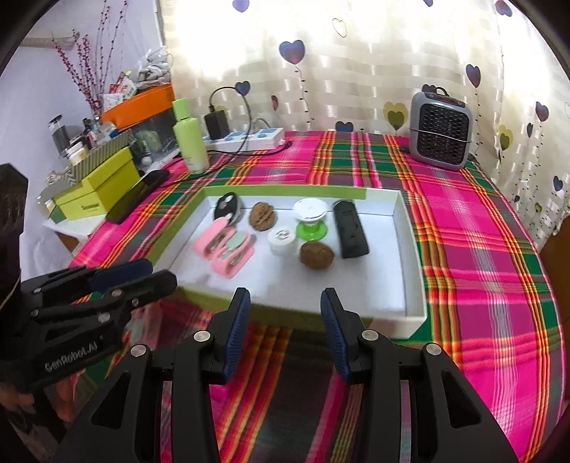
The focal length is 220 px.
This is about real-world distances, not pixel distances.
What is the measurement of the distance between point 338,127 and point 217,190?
0.36 metres

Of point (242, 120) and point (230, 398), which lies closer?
point (230, 398)

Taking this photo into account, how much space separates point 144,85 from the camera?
0.37 m

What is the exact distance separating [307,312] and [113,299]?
0.378ft

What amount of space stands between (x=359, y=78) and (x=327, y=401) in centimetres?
57.0

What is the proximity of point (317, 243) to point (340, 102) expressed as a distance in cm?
42.7

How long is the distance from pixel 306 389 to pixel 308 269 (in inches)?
4.09

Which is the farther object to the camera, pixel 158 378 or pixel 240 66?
pixel 240 66

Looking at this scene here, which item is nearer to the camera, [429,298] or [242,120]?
[429,298]

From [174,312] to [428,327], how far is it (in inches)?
8.67

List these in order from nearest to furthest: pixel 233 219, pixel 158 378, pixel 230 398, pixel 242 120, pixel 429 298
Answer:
1. pixel 158 378
2. pixel 230 398
3. pixel 429 298
4. pixel 233 219
5. pixel 242 120

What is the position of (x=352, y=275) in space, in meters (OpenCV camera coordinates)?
(0.060, 0.032, 0.184)

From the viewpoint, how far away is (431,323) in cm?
13.6

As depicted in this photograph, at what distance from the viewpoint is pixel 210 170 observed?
39.2cm

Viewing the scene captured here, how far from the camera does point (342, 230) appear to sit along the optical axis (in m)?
0.20

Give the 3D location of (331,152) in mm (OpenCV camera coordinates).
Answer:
(89, -160, 375)

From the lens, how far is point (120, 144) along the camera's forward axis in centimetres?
39.5

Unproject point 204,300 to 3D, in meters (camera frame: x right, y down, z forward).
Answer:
(-0.062, 0.048, 0.159)

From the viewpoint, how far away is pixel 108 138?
43.8cm

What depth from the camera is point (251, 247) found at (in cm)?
21.8

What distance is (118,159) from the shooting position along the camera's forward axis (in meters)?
0.37

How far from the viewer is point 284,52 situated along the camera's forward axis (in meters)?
0.36

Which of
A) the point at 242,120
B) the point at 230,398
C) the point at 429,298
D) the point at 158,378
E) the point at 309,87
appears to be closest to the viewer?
the point at 158,378
